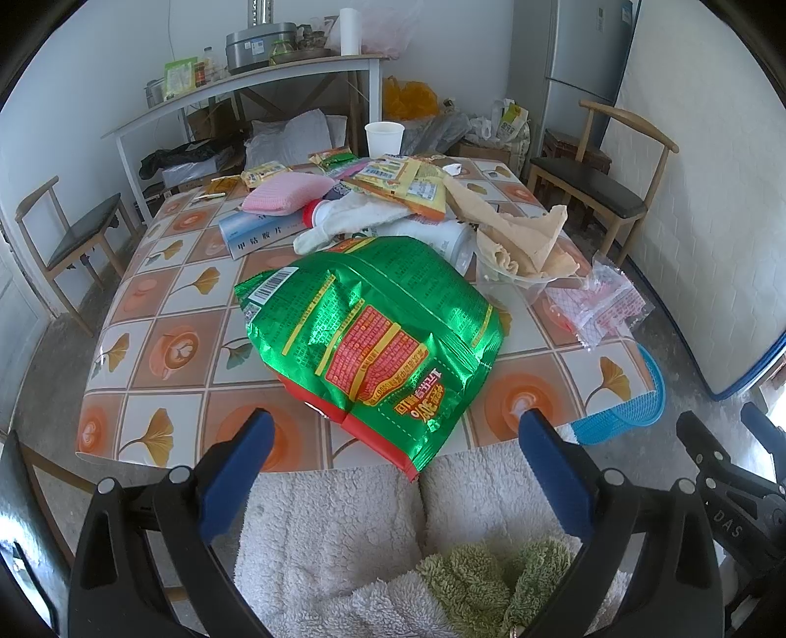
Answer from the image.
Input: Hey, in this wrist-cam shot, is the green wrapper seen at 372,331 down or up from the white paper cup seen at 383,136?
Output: down
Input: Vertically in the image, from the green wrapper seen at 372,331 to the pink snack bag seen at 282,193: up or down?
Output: up
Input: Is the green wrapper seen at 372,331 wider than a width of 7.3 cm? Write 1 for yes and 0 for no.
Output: 1
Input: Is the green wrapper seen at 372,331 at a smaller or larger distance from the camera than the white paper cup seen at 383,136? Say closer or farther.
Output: closer
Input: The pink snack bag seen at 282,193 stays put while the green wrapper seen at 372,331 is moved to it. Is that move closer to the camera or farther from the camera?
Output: farther
